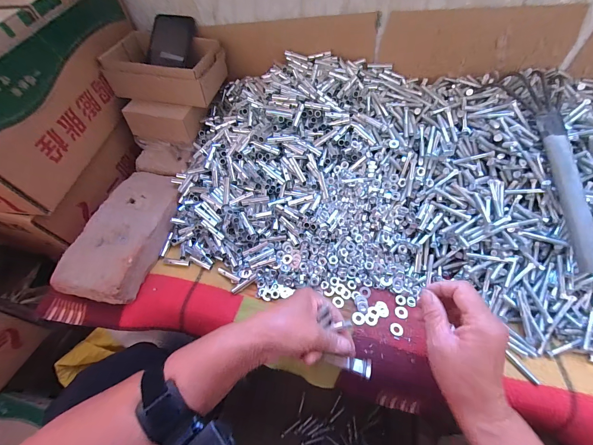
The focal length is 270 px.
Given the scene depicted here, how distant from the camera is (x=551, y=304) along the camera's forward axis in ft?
1.196

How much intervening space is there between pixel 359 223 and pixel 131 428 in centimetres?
35.6

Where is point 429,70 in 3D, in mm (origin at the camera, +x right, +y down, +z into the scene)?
(240, -274, 488)

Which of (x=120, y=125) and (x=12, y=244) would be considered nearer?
(x=120, y=125)

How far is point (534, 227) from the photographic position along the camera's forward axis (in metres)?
0.381

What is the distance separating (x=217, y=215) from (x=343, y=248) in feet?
0.700

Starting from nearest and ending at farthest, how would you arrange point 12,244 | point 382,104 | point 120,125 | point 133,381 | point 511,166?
point 133,381 < point 511,166 < point 382,104 < point 120,125 < point 12,244

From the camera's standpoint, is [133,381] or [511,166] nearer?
[133,381]

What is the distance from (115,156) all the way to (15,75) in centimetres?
19.9

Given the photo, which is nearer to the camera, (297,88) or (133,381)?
(133,381)

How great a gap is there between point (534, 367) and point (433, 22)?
0.518 meters

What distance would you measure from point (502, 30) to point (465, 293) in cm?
43.1

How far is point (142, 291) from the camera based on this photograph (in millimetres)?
418

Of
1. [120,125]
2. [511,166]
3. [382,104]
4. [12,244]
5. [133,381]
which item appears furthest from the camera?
[12,244]

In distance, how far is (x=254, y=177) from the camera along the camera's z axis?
43.2 cm

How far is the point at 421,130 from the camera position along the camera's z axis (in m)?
0.420

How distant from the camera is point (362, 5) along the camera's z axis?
1.427 ft

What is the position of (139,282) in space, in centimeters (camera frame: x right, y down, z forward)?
(-24.2, 9.3, 41.4)

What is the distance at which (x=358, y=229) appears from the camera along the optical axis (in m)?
0.423

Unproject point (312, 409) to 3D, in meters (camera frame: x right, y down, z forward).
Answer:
(0.040, 0.476, 0.689)

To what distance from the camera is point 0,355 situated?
0.447 meters

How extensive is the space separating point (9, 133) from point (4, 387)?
17.58 inches

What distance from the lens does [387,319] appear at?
1.233 ft
